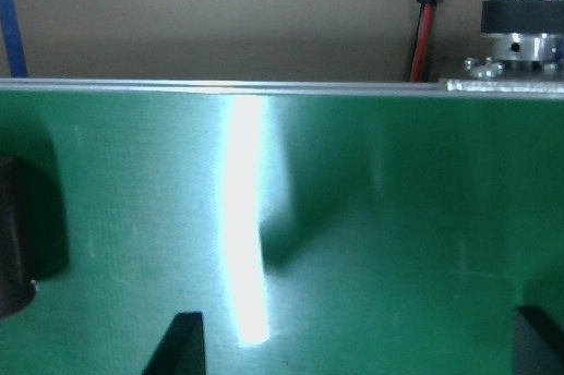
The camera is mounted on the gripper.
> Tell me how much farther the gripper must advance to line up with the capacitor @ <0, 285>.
Around 0.010 m to go.
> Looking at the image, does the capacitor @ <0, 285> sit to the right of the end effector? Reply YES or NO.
NO
